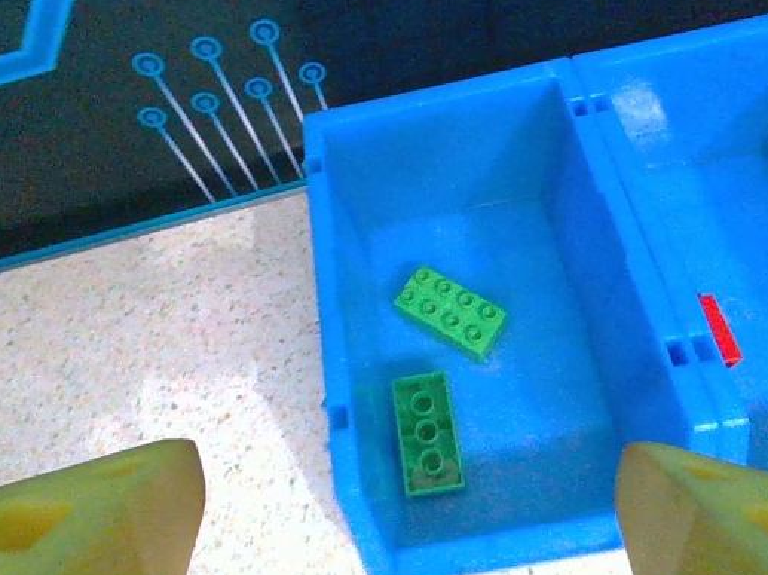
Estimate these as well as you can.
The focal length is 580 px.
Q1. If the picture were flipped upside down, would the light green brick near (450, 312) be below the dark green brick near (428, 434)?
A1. Yes

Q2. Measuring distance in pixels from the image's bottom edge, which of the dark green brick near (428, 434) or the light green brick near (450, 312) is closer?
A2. The dark green brick

